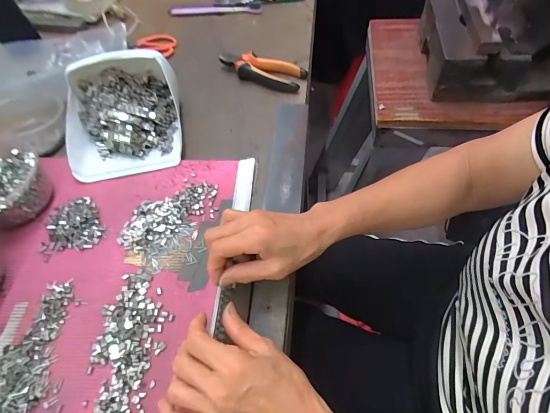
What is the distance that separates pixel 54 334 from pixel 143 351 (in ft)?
0.333

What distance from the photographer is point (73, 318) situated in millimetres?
382

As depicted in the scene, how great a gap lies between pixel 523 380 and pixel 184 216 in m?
0.376

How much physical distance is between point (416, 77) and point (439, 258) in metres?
0.325

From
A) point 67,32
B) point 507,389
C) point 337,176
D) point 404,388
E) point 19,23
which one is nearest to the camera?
point 507,389

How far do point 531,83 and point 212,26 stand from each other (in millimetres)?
609

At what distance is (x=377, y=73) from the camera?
0.623 m

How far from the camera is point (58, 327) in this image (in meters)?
0.376

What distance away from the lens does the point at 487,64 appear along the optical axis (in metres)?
0.508

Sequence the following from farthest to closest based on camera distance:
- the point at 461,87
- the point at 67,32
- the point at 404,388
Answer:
the point at 67,32
the point at 461,87
the point at 404,388

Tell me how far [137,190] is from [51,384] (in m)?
0.236

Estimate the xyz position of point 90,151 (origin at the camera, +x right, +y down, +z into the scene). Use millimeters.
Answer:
(-260, -77, 509)

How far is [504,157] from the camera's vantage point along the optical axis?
0.338 m

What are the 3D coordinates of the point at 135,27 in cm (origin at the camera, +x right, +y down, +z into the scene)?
(-28.6, -37.1, 74.9)

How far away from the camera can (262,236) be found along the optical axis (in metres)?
0.315

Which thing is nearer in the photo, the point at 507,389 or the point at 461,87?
the point at 507,389

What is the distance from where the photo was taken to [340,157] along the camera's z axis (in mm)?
1071

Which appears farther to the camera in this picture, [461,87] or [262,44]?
[262,44]

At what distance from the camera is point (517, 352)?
0.246 metres

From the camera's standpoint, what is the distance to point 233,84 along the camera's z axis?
580 mm

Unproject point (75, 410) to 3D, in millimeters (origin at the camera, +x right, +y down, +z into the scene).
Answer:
(-187, 195, 330)

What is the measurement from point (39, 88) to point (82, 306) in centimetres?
35.2

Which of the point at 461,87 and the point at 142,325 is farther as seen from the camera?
the point at 461,87
